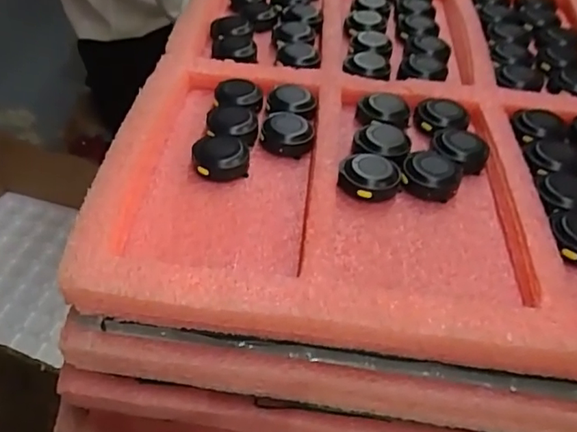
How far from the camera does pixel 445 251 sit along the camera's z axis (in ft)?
0.867

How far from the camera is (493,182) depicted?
30.1cm

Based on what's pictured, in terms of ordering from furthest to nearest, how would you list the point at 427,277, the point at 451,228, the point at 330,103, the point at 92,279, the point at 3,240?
the point at 3,240 > the point at 330,103 > the point at 451,228 > the point at 427,277 > the point at 92,279

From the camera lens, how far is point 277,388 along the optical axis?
245mm

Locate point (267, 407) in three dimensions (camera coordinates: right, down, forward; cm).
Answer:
(-1.0, 9.1, 25.7)

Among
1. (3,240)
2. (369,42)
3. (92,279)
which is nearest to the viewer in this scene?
(92,279)

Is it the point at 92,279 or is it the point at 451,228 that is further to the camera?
the point at 451,228

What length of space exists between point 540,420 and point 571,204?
0.352ft

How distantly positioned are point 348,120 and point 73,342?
19.9 cm

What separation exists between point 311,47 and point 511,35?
146 mm

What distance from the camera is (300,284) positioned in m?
0.226

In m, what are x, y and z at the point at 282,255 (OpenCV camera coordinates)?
(-0.003, 0.018, 0.253)

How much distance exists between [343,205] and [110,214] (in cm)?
11.5

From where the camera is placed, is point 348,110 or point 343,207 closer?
point 343,207

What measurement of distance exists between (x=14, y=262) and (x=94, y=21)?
17.02 inches

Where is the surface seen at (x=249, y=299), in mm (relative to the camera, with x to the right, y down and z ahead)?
(-16, 33, 217)

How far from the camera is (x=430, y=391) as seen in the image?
23.8 centimetres

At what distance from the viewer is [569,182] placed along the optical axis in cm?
29.8

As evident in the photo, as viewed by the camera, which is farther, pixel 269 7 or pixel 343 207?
pixel 269 7

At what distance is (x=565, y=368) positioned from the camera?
22.3 centimetres

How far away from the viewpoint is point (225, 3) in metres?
0.433

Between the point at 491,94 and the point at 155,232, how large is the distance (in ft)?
0.733

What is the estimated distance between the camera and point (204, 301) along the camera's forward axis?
0.701ft
